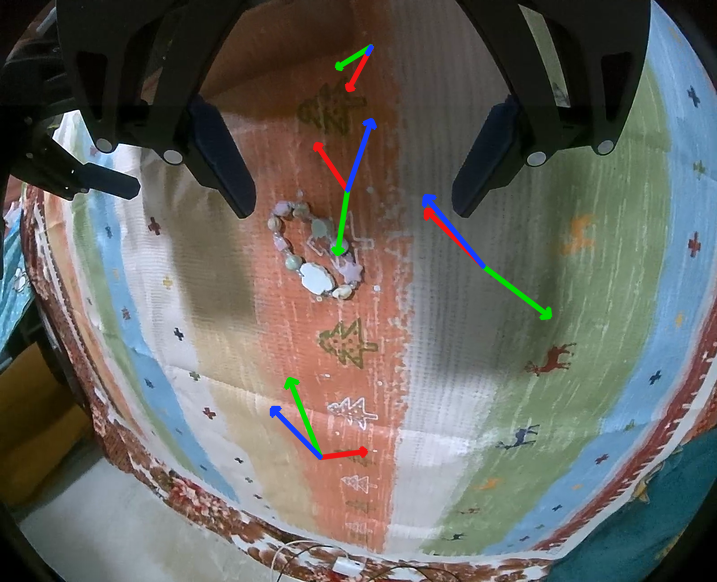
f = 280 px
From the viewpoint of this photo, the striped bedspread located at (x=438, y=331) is 16.1 cm away.
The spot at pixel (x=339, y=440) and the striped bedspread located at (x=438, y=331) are 14.9 cm apart.
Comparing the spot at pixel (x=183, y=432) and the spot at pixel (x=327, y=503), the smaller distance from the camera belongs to the spot at pixel (x=327, y=503).
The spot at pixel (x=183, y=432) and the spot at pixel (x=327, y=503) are 27.3 cm apart.
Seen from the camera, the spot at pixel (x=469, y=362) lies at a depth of 16.2 cm.
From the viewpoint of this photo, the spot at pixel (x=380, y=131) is 12.9 cm away.
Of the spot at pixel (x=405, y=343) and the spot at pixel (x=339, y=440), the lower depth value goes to the spot at pixel (x=405, y=343).
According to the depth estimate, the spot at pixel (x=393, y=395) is 19.0 cm from the camera.
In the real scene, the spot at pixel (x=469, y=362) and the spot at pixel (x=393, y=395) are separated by 6.2 cm, point to point.
